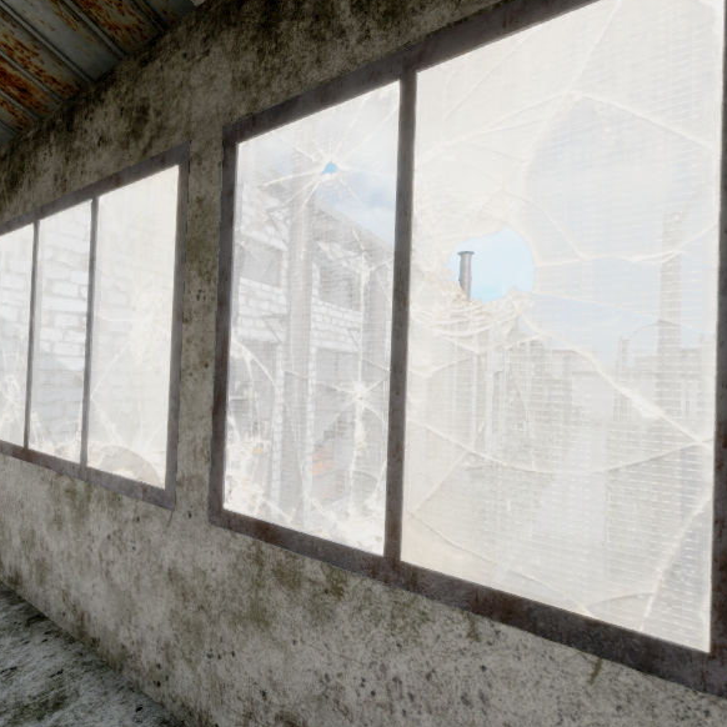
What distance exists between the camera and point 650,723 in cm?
80

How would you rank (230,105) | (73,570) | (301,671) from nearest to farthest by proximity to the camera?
1. (301,671)
2. (230,105)
3. (73,570)

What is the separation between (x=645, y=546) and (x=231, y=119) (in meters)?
19.2

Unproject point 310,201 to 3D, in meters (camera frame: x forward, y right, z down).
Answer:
(10.08, -1.33, -4.03)

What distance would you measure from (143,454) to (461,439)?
16.7m

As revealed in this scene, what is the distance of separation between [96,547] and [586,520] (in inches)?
805

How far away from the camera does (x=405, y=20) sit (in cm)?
117

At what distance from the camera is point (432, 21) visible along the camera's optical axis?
112 centimetres

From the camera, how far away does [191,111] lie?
1.68m

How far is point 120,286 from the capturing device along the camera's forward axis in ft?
24.3

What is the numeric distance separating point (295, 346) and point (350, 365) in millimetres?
6157

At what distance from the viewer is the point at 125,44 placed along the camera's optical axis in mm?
1931

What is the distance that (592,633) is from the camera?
33.8 inches

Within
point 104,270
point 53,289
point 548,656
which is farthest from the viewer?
point 104,270

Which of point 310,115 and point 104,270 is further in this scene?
point 104,270

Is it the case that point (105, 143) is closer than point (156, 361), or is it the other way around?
point (105, 143)

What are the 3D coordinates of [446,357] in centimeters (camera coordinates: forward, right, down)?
(2235, 463, -28)

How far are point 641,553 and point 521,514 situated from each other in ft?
15.3

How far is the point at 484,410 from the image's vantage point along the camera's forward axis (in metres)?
24.8

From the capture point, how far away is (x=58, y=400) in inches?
258

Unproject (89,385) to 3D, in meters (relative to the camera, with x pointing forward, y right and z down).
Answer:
(2.04, -1.41, 0.11)

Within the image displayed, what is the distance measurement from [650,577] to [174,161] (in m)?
8.68

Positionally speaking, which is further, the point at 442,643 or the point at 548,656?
the point at 442,643
